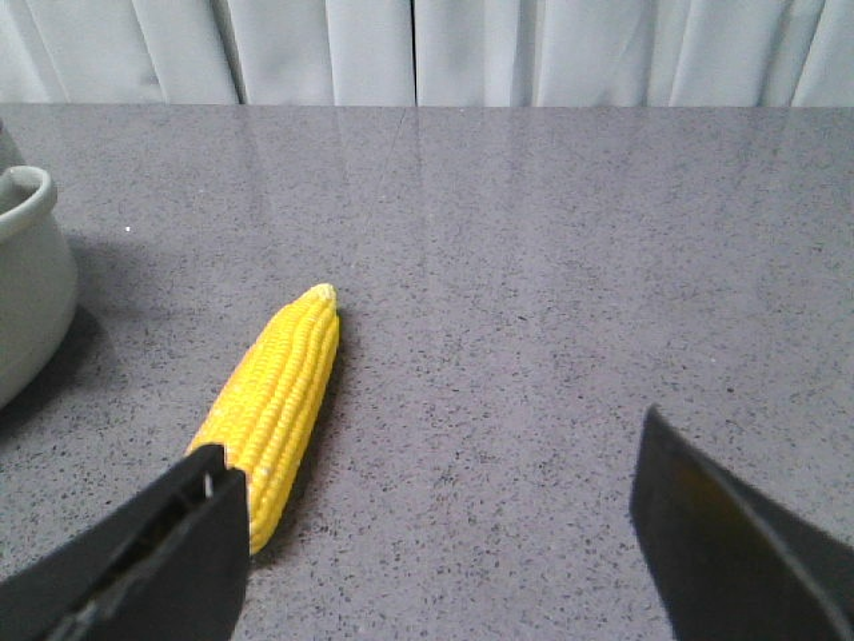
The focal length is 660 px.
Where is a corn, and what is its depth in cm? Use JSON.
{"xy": [262, 414], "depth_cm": 30.9}
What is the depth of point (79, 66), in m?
0.73
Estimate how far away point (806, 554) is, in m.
0.07
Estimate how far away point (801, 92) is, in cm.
67.7
